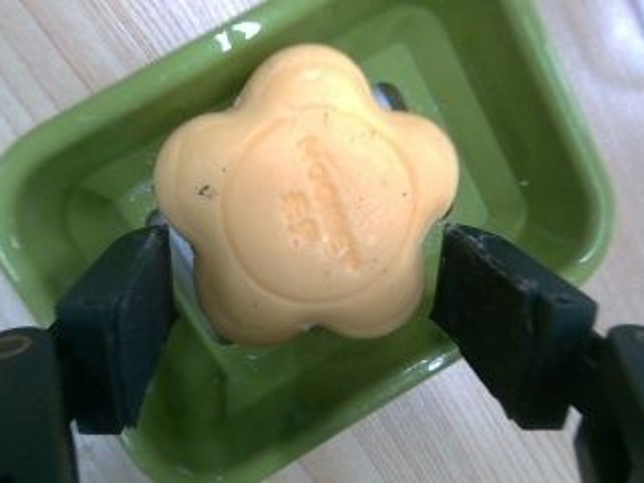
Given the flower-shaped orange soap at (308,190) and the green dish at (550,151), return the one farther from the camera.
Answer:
green dish
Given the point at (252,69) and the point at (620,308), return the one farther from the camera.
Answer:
point at (620,308)
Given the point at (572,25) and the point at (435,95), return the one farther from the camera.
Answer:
point at (572,25)
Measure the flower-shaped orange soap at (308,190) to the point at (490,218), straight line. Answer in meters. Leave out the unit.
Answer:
0.07
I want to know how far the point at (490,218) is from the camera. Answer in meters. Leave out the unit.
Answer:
0.12
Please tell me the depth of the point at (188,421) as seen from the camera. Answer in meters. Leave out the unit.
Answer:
0.10
